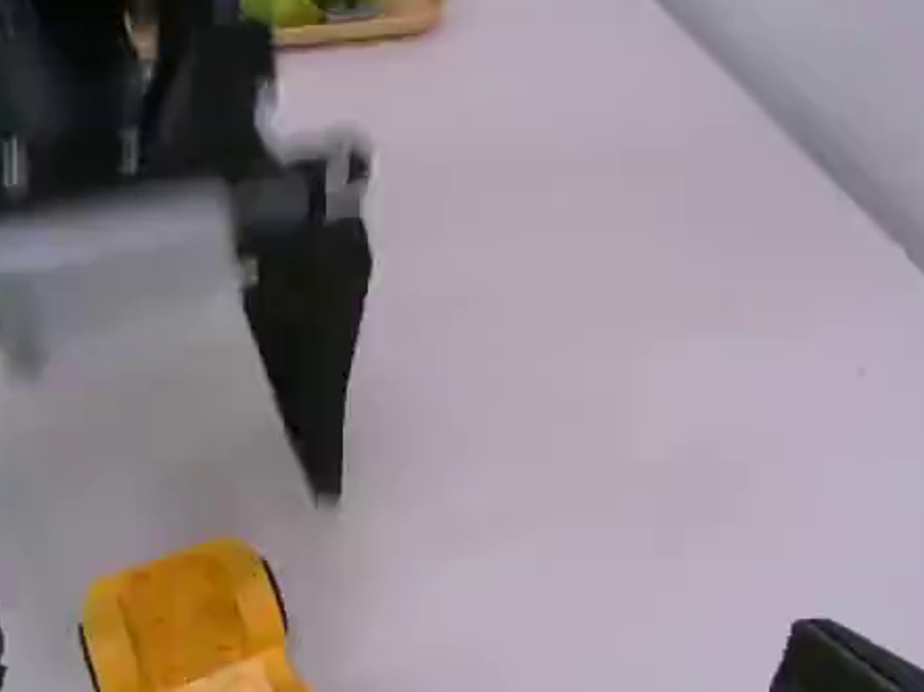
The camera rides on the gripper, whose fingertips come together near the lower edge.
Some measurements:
If the gripper moves 0.052 m in the direction it points, is it still short of the upright car seen at (187, 613), or not? Return a boolean.
=> True
side-to-side offset of the upright car seen at (187, 613) from fingertips
No need to be exact.
=> Left by 0.06 m
